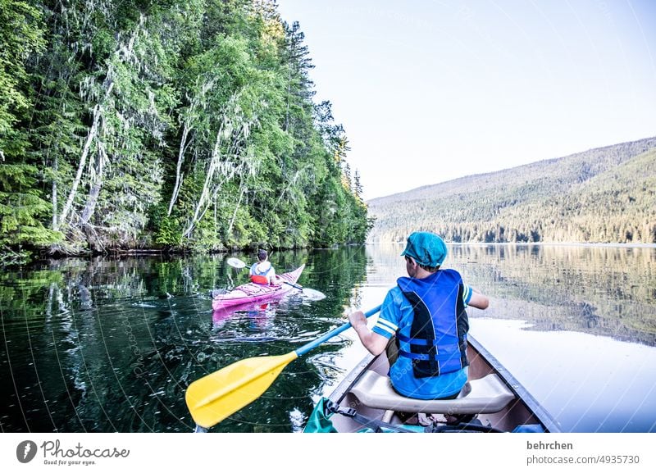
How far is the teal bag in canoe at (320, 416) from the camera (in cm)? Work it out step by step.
Edge pixels: (302, 431), (338, 431)
True span ~ 16.2 cm
Span in pixels = 338 - 302 = 36 px
Focal length ~ 410 px
Depth = focal length * true span / span in pixels = 410 * 16.2 / 36 = 184.5 cm
